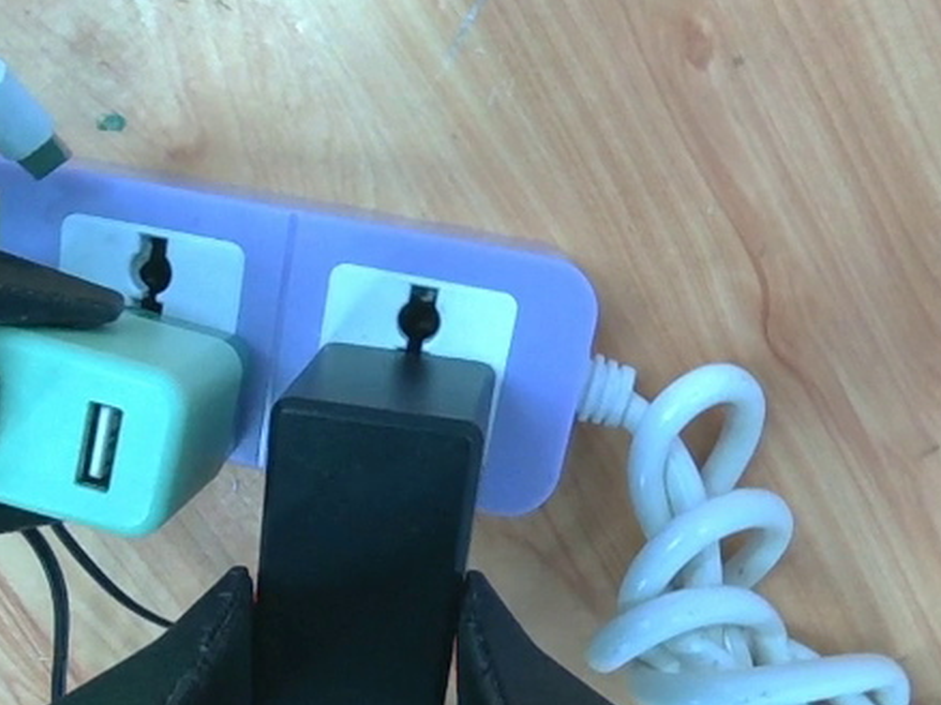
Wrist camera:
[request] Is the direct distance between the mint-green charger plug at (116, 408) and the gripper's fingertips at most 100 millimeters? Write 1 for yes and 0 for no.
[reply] 1
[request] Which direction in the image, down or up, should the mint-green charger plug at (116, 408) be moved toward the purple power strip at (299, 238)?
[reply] up
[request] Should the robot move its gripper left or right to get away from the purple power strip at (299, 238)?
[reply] right
